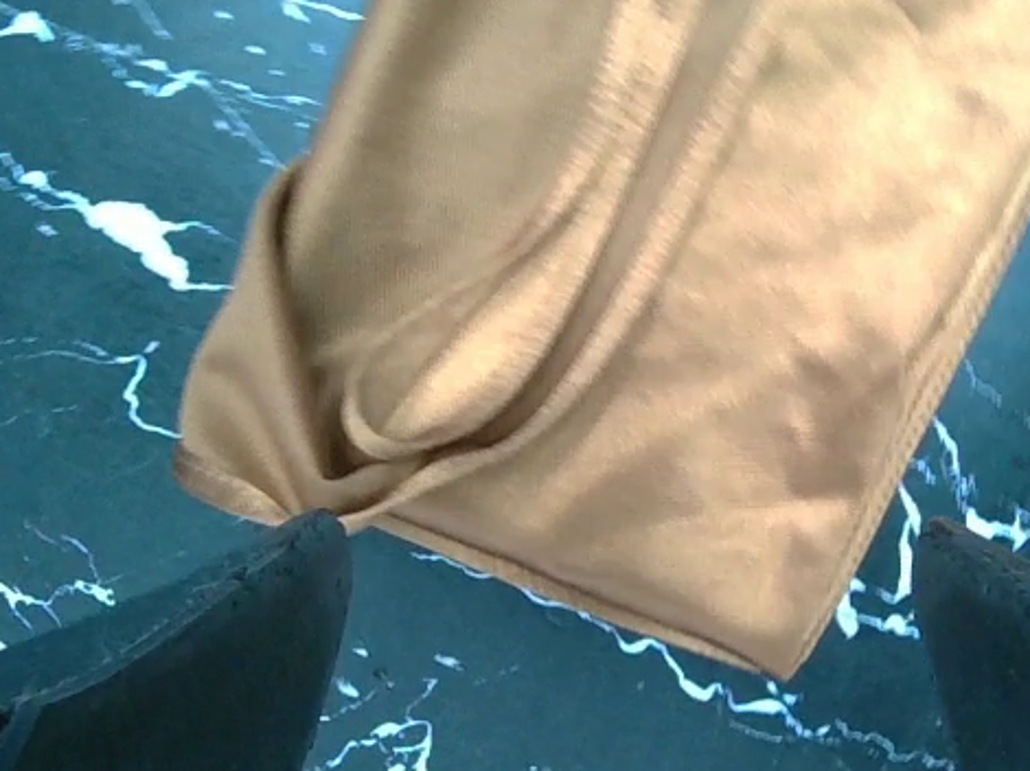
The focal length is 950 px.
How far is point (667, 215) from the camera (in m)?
0.24
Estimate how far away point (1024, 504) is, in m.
0.26
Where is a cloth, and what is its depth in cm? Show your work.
Location: (643, 217)
Opposite edges: (367, 23), (971, 329)
Size in the image = sqrt((971 - 367)^2 + (329 - 23)^2) = 677 px
Real size: about 16.5 cm
Distance from the camera = focal length * real size / size in the image = 950 * 16.5 / 677 = 23.2 cm
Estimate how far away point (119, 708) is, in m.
0.08
